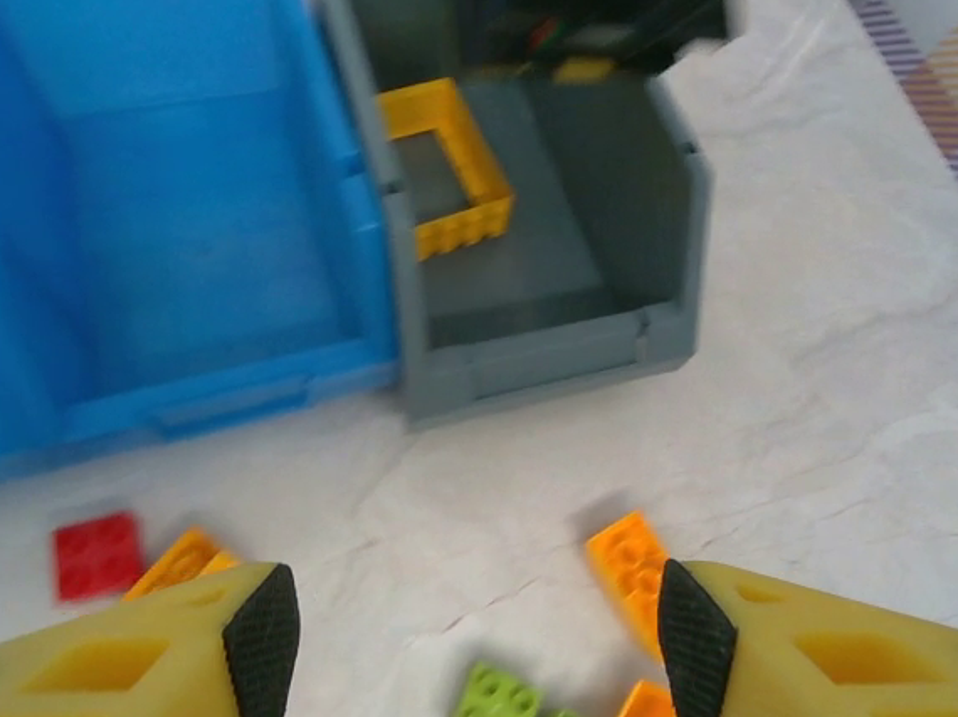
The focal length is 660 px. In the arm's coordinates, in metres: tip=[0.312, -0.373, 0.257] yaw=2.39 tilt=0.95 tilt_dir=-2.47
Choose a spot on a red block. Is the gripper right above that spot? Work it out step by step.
Red block: at (100, 556)
Spot straight below the gripper: (370, 662)
Gap right in the image ≈ -0.118 m
Gap up in the image ≈ 0.040 m
Image right, in the arm's axes = (cos(yaw), sin(yaw)) = (cos(2.39), sin(2.39)) = (-0.731, 0.683)
Image up, in the arm's axes = (-sin(yaw), cos(yaw)) = (-0.683, -0.731)
Move = gap right × image right + gap up × image up = -0.118 × (-0.731, 0.683) + 0.040 × (-0.683, -0.731) = (0.059, -0.110) m
Goal = tip + move = (0.312, -0.373) + (0.059, -0.110) = (0.371, -0.483) m
Distance to move = √(0.059² + (-0.110)²) = 0.125 m
Lined up (within 0.02 m)? 0.125 ≥ 0.02, so no
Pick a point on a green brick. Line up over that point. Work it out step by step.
Green brick: at (494, 716)
Spot straight below the gripper: (370, 662)
Gap right in the image ≈ 0.052 m
Gap up in the image ≈ -0.021 m
Image right, in the arm's axes = (cos(yaw), sin(yaw)) = (cos(2.39), sin(2.39)) = (-0.731, 0.683)
Image up, in the arm's axes = (-sin(yaw), cos(yaw)) = (-0.683, -0.731)
Move = gap right × image right + gap up × image up = 0.052 × (-0.731, 0.683) + (-0.021) × (-0.683, -0.731) = (-0.024, 0.051) m
Goal = tip + move = (0.312, -0.373) + (-0.024, 0.051) = (0.288, -0.322) m
Distance to move = √((-0.024)² + 0.051²) = 0.056 m
Already lined up (within 0.02 m)? 0.056 ≥ 0.02, so no
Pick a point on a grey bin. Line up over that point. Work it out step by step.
Grey bin: at (580, 299)
Spot straight below the gripper: (370, 662)
Gap right in the image ≈ 0.111 m
Gap up in the image ≈ 0.196 m
Image right, in the arm's axes = (cos(yaw), sin(yaw)) = (cos(2.39), sin(2.39)) = (-0.731, 0.683)
Image up, in the arm's axes = (-sin(yaw), cos(yaw)) = (-0.683, -0.731)
Move = gap right × image right + gap up × image up = 0.111 × (-0.731, 0.683) + 0.196 × (-0.683, -0.731) = (-0.215, -0.067) m
Goal = tip + move = (0.312, -0.373) + (-0.215, -0.067) = (0.097, -0.440) m
Distance to move = √((-0.215)² + (-0.067)²) = 0.225 m
Already lined up (within 0.02 m)? 0.225 ≥ 0.02, so no
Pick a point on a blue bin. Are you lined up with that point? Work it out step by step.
Blue bin: at (167, 261)
Spot straight below the gripper: (370, 662)
Gap right in the image ≈ -0.124 m
Gap up in the image ≈ 0.199 m
Image right, in the arm's axes = (cos(yaw), sin(yaw)) = (cos(2.39), sin(2.39)) = (-0.731, 0.683)
Image up, in the arm's axes = (-sin(yaw), cos(yaw)) = (-0.683, -0.731)
Move = gap right × image right + gap up × image up = -0.124 × (-0.731, 0.683) + 0.199 × (-0.683, -0.731) = (-0.045, -0.230) m
Goal = tip + move = (0.312, -0.373) + (-0.045, -0.230) = (0.267, -0.603) m
Distance to move = √((-0.045)² + (-0.230)²) = 0.234 m
Lined up (within 0.02 m)? 0.234 ≥ 0.02, so no
